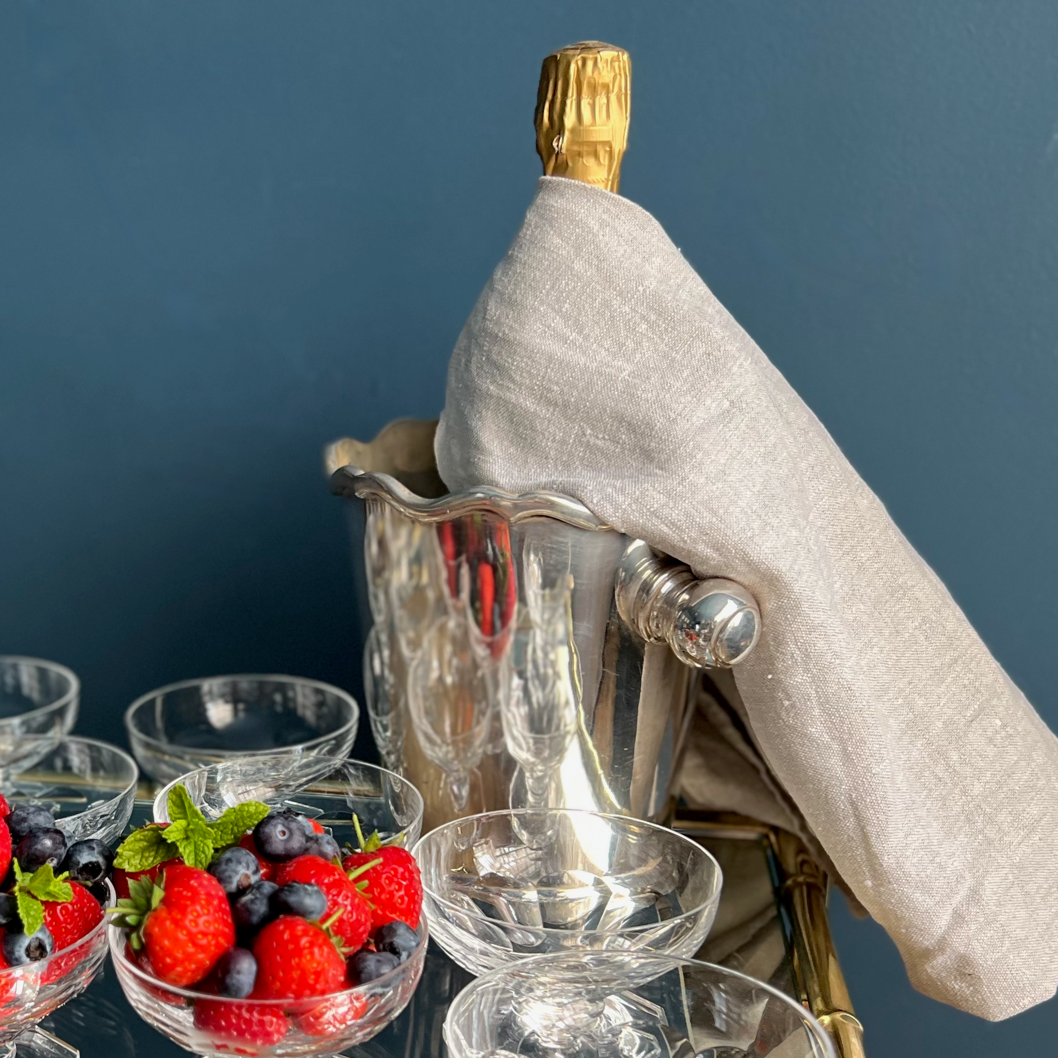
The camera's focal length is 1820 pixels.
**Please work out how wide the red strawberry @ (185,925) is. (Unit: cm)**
3.6 cm

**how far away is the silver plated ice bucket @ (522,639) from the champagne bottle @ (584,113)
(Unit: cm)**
19.7 cm

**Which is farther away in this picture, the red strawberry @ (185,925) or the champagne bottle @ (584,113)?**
the champagne bottle

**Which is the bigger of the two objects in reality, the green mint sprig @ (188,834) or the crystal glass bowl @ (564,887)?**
the crystal glass bowl

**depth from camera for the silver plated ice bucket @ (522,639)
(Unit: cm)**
67.8 cm

